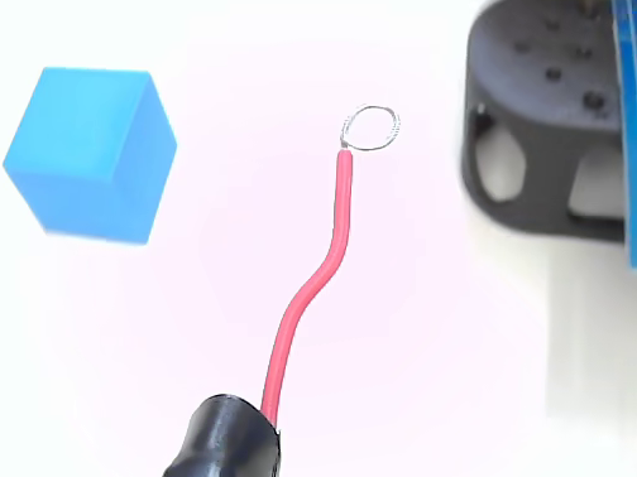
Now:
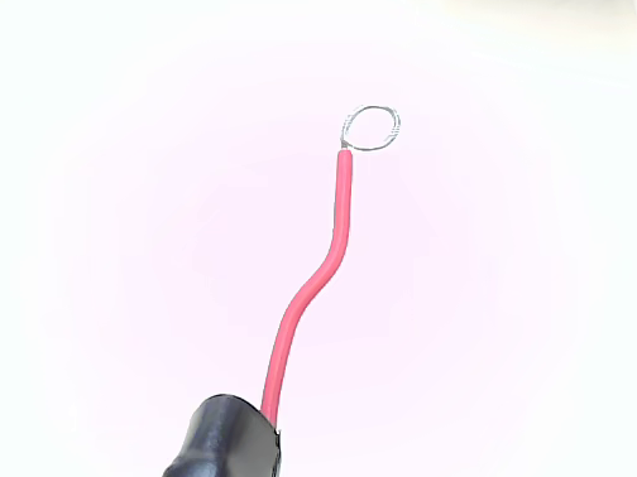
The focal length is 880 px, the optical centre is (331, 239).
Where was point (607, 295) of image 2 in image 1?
out of view
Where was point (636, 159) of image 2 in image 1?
out of view
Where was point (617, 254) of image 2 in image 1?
out of view
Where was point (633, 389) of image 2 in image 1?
out of view
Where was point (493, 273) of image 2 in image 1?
out of view
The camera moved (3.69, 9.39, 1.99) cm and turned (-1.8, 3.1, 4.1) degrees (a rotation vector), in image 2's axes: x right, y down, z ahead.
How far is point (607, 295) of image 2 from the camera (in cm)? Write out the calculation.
In image 1: out of view, so can't triangulate
Depth ≈ 24.6 cm
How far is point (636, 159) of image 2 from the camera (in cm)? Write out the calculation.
In image 1: out of view, so can't triangulate
Depth ≈ 26.5 cm
